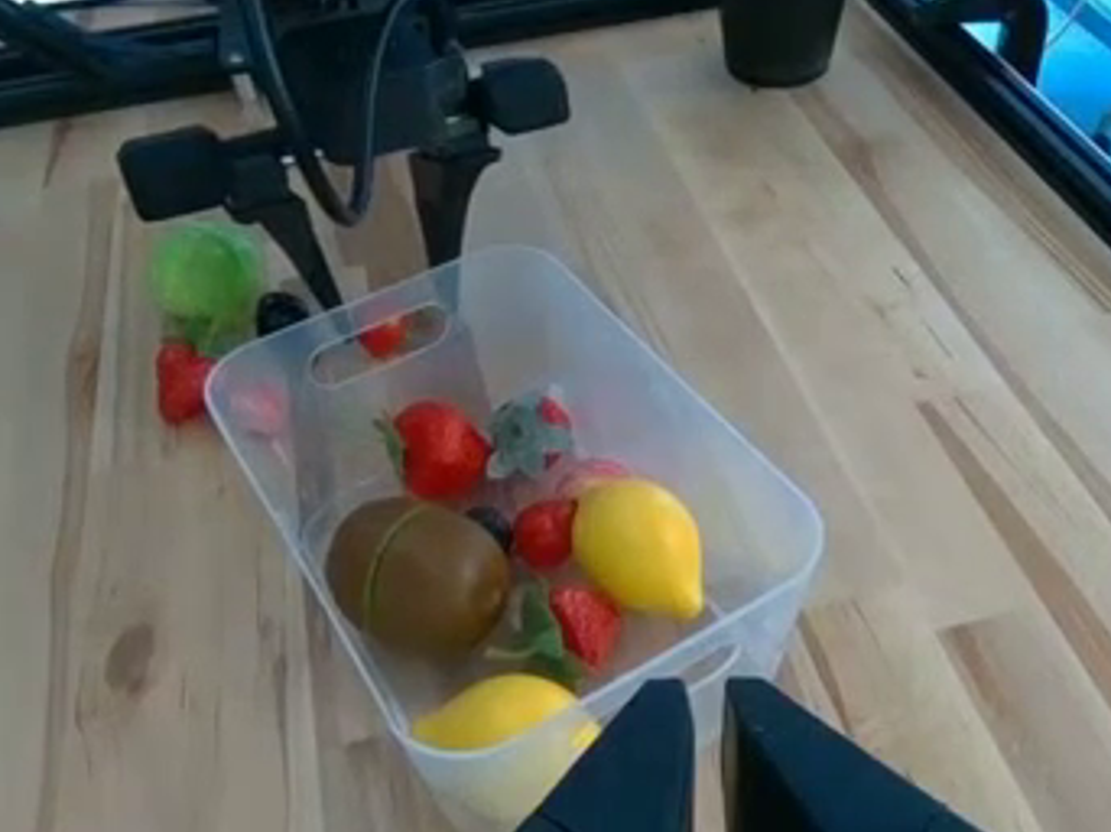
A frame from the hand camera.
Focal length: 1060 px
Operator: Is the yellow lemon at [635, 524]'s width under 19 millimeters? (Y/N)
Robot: N.
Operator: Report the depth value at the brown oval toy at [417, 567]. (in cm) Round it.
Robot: 35 centimeters.
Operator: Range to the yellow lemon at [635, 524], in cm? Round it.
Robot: 33 centimeters.
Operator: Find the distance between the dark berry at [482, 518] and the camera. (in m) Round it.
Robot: 0.39 meters.
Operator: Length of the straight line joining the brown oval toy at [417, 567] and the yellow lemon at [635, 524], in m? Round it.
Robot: 0.08 meters.
